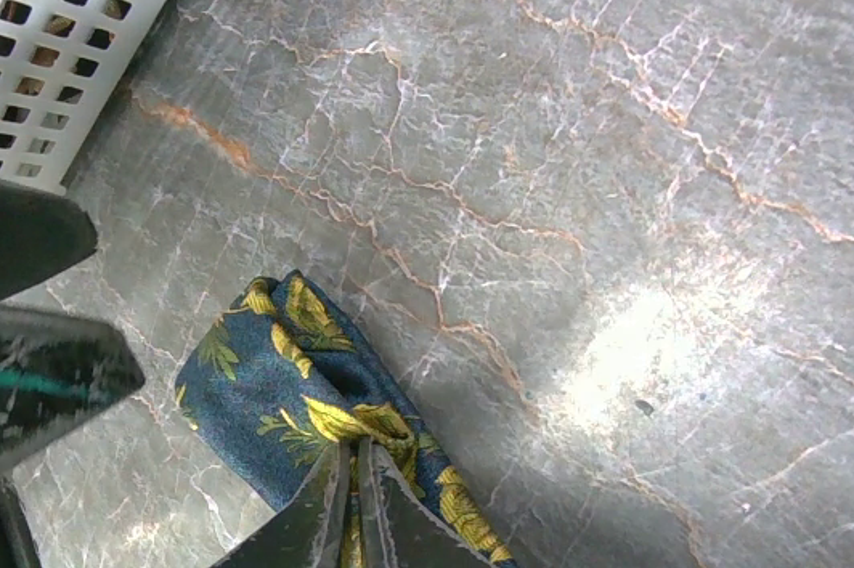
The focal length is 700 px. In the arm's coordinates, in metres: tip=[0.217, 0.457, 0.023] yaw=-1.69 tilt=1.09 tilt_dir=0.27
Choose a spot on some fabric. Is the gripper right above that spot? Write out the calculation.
Fabric: pixel (288, 387)
Where the gripper would land: (393, 456)
Gap right in the picture ≈ -0.010 m
Gap up in the picture ≈ 0.015 m
Picture right, in the arm's axes = (cos(yaw), sin(yaw)) = (cos(-1.69), sin(-1.69)) = (-0.119, -0.993)
Picture up, in the arm's axes = (-sin(yaw), cos(yaw)) = (0.993, -0.119)
Move = gap right * picture right + gap up * picture up = -0.010 * (-0.119, -0.993) + 0.015 * (0.993, -0.119) = (0.016, 0.008) m
New position = tip + move = (0.217, 0.457) + (0.016, 0.008) = (0.233, 0.465) m
Length of the move = sqrt(0.016^2 + 0.008^2) = 0.018 m
Lined up (within 0.02 m)? 0.018 < 0.02, so yes
